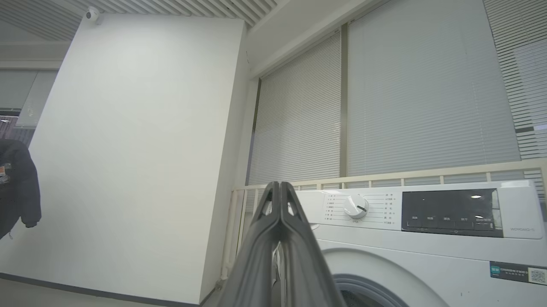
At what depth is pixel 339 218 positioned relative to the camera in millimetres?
483

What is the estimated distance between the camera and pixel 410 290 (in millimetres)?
359

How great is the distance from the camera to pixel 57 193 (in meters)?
1.392

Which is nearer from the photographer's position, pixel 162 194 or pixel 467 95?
pixel 467 95

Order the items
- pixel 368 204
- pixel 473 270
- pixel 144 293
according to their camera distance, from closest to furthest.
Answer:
1. pixel 473 270
2. pixel 368 204
3. pixel 144 293

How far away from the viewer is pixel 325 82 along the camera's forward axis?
1.684 metres

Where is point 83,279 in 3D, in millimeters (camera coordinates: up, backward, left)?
(-813, -1275, 1213)

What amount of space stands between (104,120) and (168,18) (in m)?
1.027

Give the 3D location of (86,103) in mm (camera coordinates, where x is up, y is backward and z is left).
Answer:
(368, -1541, 1418)

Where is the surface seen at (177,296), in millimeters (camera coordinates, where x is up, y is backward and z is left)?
(-896, -1274, 596)

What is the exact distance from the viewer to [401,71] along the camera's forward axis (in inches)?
50.60

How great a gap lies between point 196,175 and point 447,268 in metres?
1.420

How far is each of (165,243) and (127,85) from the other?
3.991ft

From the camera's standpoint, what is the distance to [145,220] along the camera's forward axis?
139.0cm

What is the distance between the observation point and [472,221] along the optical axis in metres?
0.325

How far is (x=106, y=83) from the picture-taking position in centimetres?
158.9

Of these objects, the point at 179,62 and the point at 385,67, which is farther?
the point at 179,62

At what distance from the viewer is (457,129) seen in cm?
99.8

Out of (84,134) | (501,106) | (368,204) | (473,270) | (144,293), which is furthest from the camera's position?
(84,134)

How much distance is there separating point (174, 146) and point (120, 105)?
53.3 centimetres

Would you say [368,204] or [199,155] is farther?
[199,155]

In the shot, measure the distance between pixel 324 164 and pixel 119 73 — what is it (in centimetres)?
173.1

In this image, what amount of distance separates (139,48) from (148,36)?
135 mm
